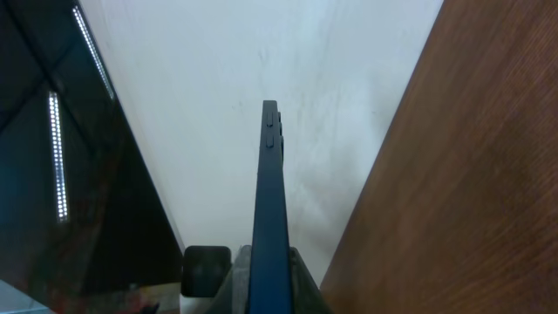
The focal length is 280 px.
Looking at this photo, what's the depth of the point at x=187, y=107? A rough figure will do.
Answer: Approximately 374 mm
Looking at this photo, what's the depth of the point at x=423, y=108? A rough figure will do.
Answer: Approximately 366 mm
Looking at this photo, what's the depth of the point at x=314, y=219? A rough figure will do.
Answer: Approximately 616 mm
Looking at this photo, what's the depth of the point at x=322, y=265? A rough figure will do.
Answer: Approximately 794 mm
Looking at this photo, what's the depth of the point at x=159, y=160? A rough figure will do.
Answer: Approximately 434 mm
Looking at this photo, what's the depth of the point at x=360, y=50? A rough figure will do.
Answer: Approximately 347 mm
